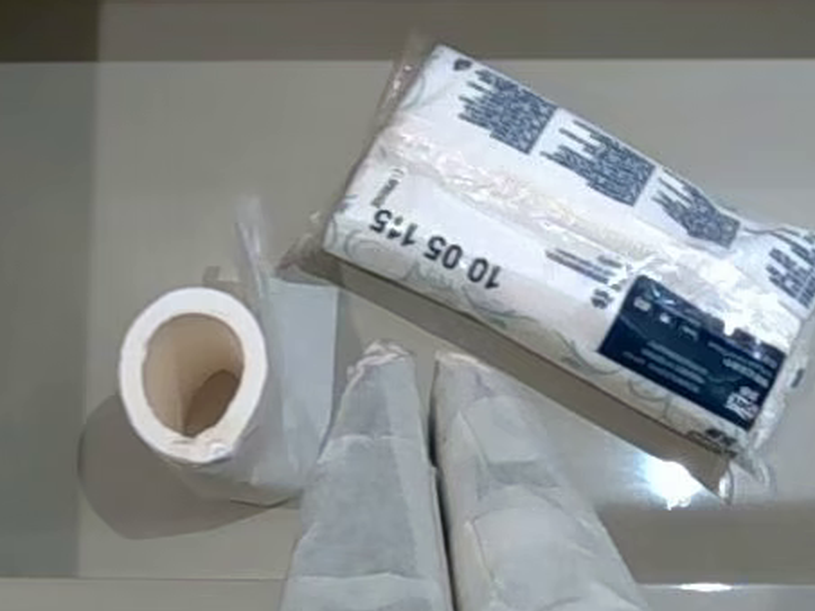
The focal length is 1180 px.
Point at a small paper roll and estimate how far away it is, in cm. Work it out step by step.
Position in the image: (193, 360)
Endpoints: (132, 425), (272, 382)
Apparent size = sqrt((272 - 132)^2 + (425 - 382)^2) = 146 px
Actual size ≈ 4.9 cm
Distance = focal length * actual size / apparent size = 1180 * 4.9 / 146 = 39.6 cm
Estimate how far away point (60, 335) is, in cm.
50.8
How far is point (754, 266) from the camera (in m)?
0.462
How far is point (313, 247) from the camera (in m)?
0.505
